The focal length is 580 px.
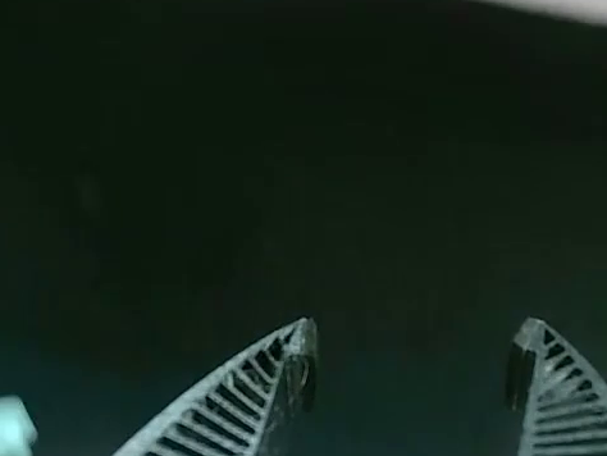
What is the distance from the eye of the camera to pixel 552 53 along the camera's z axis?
1.405ft

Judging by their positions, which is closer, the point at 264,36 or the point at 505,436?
the point at 505,436

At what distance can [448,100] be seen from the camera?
1.352ft

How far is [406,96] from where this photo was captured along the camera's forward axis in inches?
16.47

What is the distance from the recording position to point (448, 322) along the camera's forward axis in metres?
0.325

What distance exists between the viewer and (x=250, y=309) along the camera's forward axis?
33.9 cm

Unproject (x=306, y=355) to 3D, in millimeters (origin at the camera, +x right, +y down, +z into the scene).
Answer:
(1, 29, 130)

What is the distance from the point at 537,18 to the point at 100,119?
1.109ft

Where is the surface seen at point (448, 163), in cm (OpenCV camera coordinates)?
(9.8, -4.4, 38.4)

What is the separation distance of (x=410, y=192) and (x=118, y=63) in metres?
0.245

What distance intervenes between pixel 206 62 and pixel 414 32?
160 mm

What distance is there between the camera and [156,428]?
0.098m

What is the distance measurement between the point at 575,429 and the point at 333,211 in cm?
28.3

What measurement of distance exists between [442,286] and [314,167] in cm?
12.0

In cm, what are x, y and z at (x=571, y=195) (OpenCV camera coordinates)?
(17.5, -2.2, 36.4)

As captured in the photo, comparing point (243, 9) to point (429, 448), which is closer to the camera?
point (429, 448)

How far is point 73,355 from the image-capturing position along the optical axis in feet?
1.093

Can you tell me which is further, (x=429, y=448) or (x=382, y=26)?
(x=382, y=26)

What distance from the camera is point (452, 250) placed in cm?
35.1

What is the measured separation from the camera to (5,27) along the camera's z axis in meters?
0.486

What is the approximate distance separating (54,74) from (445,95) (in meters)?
0.289
